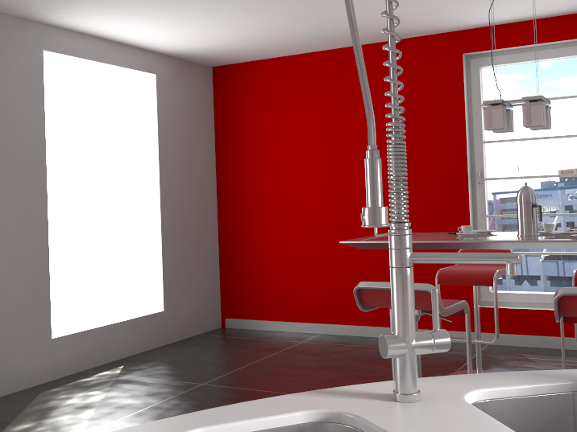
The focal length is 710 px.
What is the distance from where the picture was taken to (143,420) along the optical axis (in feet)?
13.7

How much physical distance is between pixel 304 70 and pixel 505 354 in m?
3.04

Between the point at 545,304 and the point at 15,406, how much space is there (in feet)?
13.2

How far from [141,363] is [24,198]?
161 centimetres

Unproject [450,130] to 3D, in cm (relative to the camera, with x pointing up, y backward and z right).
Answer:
(72, -598, 136)

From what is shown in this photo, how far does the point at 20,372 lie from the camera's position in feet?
16.2

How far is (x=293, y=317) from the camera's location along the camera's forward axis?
6749 millimetres

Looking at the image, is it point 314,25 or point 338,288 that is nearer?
point 314,25

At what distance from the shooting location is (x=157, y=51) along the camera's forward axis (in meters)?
6.25

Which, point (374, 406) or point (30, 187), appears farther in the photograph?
point (30, 187)

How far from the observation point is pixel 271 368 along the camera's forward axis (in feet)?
17.4

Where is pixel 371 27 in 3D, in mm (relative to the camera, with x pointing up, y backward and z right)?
(1516, -5690, 664)

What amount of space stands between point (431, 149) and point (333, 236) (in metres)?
1.20

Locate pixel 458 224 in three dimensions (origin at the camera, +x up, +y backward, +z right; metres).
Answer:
(-0.07, -5.98, 1.41)

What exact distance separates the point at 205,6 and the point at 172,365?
2.70m

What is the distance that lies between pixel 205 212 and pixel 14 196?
2.30 metres

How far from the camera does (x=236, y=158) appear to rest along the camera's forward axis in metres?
6.98

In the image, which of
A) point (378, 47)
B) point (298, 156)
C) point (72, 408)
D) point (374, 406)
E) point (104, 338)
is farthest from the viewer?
point (298, 156)

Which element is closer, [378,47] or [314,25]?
[314,25]

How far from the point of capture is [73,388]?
16.2 ft

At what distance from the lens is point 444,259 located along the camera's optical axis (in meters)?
1.23

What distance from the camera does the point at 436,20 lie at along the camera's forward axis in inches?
218

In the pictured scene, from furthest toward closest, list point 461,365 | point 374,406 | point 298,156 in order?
1. point 298,156
2. point 461,365
3. point 374,406
